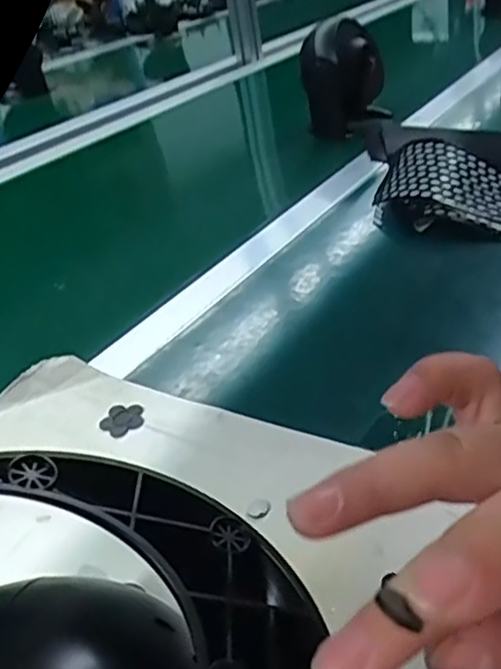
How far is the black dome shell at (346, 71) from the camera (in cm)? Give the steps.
Opposite edges: (340, 17), (340, 139)
Physical size ≈ 16.0 cm
Size in pixels = 139 − 17 = 122 px
Focal length ≈ 650 px
Distance from the camera = focal length × physical size ÷ size in pixels = 650 × 16.0 ÷ 122 = 85.2 cm
